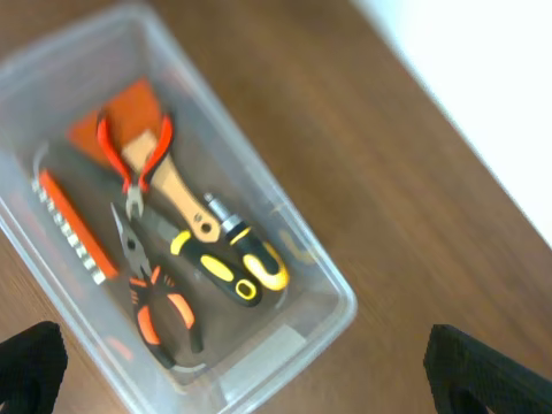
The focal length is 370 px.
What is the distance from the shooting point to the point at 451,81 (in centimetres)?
44.8

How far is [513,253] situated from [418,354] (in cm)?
17.6

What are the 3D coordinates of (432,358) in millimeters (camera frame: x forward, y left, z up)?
(96, -39, -38)

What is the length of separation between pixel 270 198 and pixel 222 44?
204 mm

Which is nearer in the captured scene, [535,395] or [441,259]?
[535,395]

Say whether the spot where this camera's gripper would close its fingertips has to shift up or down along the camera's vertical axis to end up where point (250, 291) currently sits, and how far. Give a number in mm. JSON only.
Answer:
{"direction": "down", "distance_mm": 48}

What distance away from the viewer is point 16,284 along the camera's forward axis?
13.14 inches

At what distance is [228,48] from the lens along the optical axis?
42.3 centimetres

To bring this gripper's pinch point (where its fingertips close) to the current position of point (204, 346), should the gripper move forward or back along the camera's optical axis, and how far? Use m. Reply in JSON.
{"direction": "forward", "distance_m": 0.273}

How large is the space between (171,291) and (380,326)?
22.7 centimetres

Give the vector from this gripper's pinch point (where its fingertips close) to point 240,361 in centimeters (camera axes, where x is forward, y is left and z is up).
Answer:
(28.0, 2.8, -12.1)

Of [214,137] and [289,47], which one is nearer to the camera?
[214,137]

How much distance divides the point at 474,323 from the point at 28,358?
47.5 cm

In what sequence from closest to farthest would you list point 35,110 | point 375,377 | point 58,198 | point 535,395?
point 535,395
point 58,198
point 35,110
point 375,377

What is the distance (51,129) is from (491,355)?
0.408 meters

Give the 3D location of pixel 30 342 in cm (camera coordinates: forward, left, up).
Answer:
(7.6, 5.3, -2.9)

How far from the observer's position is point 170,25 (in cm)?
41.0

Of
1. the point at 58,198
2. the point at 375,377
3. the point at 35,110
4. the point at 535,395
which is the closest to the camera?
the point at 535,395

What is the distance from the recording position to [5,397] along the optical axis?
0.069m

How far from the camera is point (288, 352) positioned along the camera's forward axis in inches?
15.21

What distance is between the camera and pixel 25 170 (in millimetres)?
350

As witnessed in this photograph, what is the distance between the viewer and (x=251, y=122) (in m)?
0.416

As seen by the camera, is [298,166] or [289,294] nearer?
[289,294]

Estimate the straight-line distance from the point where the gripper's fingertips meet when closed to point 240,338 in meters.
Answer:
0.301

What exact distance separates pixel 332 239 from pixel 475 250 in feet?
0.588

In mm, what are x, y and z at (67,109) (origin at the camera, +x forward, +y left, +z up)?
(368, 216, 101)

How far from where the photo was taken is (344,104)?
449mm
